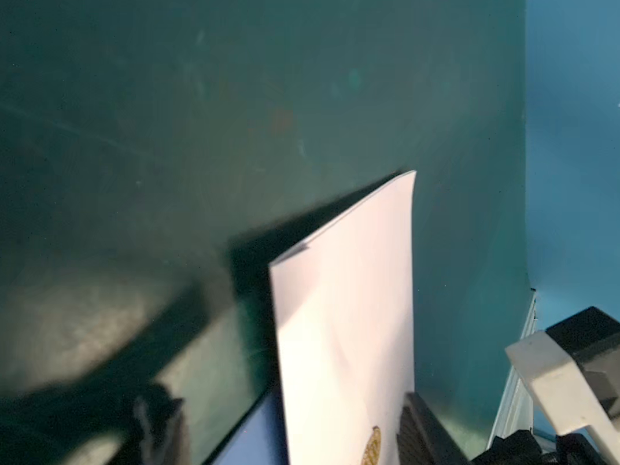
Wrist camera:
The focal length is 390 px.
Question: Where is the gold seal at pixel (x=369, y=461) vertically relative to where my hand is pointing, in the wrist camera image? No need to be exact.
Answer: down by 4 inches

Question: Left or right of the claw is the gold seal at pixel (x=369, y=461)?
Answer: right

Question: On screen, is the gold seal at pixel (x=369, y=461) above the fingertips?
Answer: no

